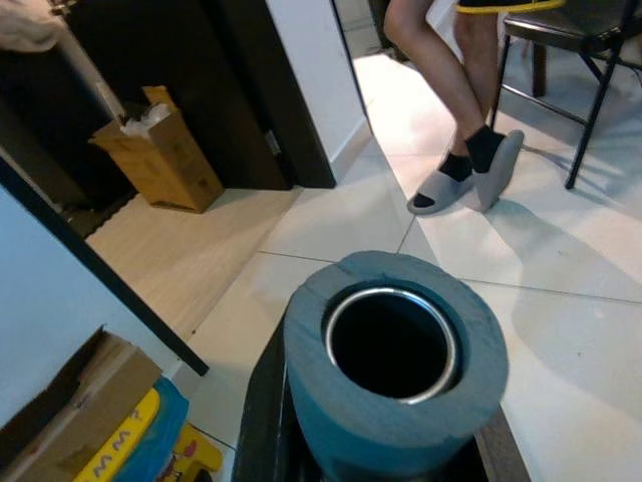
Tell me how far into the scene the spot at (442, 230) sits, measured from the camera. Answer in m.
1.211 m
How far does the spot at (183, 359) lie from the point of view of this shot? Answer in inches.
39.9 in
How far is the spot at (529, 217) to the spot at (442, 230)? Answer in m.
0.238 m
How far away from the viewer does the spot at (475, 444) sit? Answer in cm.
6.6 cm
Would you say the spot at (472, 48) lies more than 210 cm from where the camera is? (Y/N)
N
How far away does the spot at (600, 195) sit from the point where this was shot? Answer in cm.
110.2 cm
